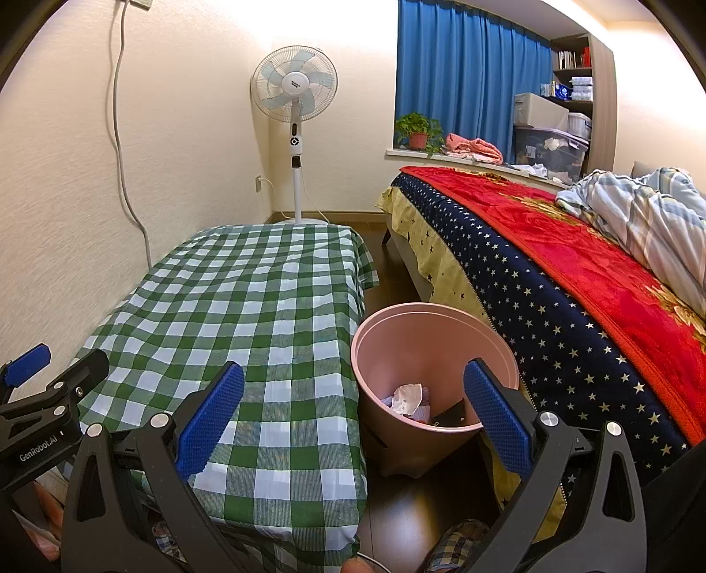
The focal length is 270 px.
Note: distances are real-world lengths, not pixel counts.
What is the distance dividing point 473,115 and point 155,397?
268.7 cm

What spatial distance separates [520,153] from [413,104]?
1.106 meters

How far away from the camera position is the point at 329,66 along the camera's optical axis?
1006 mm

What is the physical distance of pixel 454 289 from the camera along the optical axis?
553 millimetres

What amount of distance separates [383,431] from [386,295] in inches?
32.28

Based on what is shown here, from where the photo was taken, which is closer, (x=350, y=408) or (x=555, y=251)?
(x=350, y=408)

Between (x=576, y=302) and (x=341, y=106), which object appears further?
(x=341, y=106)

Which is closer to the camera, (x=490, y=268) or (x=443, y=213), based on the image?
(x=490, y=268)

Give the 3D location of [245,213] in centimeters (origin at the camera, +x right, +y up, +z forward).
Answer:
(-51.8, 36.8, 121.0)

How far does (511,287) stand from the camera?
0.366m

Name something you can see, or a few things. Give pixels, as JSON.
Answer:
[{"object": "dark floor", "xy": [411, 520]}]

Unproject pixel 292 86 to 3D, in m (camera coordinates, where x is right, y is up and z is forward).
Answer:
(-0.289, 0.974, 1.004)

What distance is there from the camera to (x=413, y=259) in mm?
899

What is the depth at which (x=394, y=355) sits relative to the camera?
48.2cm

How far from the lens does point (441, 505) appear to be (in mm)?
390

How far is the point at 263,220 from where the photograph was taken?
4.965 feet

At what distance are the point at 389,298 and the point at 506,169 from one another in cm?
139.1

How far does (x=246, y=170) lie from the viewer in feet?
3.759
